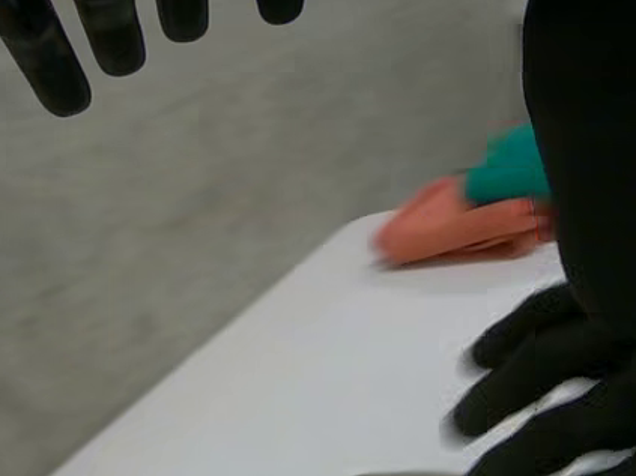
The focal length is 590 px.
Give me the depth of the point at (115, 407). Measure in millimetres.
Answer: 682 mm
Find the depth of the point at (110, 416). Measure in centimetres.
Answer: 67.5 cm
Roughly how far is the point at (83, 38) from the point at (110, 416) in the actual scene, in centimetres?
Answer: 45.4 cm
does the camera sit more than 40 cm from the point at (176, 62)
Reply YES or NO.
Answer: YES
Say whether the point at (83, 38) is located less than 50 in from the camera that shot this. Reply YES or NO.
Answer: YES
